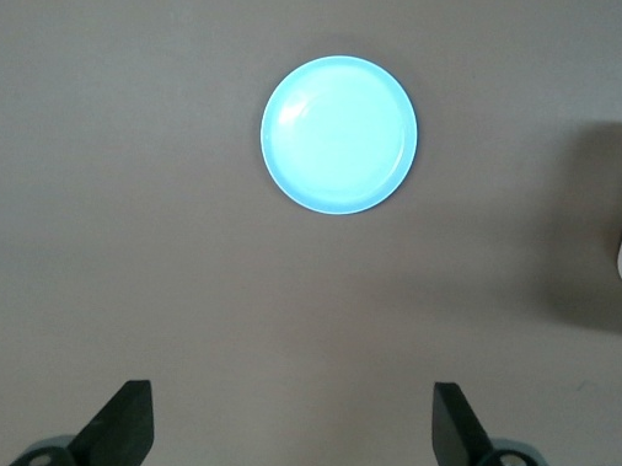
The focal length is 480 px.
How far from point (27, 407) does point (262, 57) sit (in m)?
0.586

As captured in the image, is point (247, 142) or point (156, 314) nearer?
point (247, 142)

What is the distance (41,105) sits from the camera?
606 mm

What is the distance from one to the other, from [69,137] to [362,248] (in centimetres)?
39.9

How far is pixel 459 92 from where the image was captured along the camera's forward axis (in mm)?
562

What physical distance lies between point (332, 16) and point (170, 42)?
199 mm

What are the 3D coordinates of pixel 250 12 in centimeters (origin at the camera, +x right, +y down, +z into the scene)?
(-7.2, -26.3, 56.6)

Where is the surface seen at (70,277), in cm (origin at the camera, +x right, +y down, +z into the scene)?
(-32.2, 5.9, 64.4)

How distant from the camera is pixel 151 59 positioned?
1.918 ft

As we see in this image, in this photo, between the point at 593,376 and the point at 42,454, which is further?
the point at 593,376

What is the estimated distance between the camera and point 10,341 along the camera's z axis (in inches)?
26.29

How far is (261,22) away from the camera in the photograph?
1.859 ft

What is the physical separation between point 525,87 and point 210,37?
381mm

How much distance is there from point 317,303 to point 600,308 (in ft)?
1.183

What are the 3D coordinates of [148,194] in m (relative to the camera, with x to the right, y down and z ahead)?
(-0.209, -0.049, 0.616)

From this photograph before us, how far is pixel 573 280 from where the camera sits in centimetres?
59.1

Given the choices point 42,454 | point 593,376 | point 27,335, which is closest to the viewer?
point 42,454

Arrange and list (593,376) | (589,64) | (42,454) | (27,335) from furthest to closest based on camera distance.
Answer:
(27,335) > (593,376) > (589,64) > (42,454)

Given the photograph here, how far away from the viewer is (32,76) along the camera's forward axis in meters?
0.601

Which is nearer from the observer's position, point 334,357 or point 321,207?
point 321,207

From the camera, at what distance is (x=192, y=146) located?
0.600 metres

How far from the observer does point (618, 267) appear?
1.874 feet

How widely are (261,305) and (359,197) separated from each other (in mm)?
192
